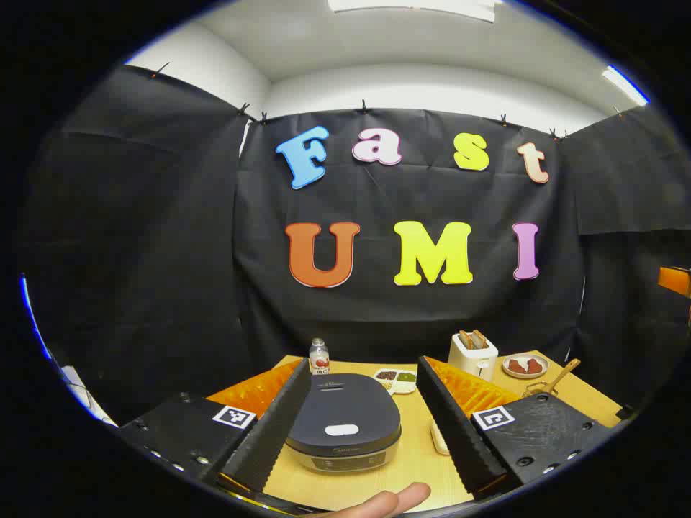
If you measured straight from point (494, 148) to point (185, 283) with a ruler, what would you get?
1.478 m.

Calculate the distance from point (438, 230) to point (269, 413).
0.884 m.

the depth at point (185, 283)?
0.708 m.

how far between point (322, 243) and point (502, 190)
0.824 m.

